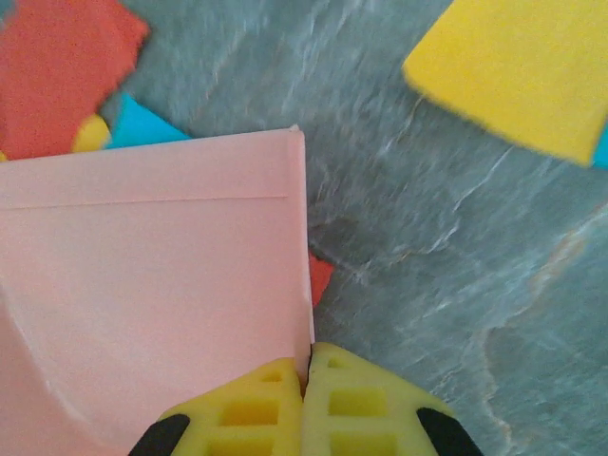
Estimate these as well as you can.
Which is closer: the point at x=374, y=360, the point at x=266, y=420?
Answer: point at x=266, y=420
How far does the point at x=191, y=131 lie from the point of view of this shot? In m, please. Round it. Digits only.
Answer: 0.12
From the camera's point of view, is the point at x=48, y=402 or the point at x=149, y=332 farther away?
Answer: point at x=48, y=402
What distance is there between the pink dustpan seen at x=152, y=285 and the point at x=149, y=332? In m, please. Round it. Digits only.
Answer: 0.02
